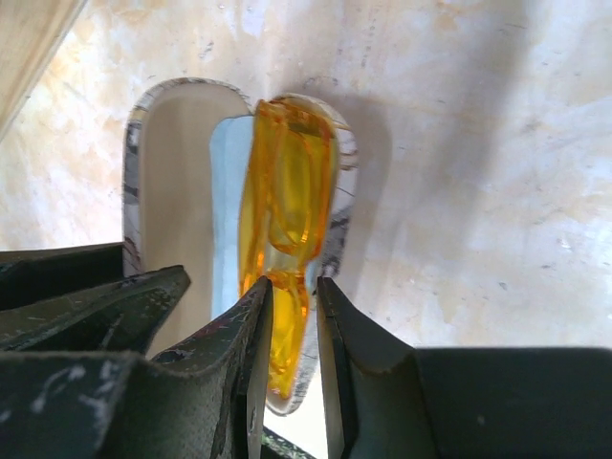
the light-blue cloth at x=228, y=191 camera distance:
174 millimeters.
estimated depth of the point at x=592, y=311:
135 millimeters.
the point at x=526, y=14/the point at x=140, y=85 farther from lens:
The point at x=140, y=85.
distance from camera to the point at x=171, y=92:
139 millimeters.
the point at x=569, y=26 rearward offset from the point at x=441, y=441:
82 millimeters.
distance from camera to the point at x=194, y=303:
185 millimeters.
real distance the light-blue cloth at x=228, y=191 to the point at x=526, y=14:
131 millimeters.
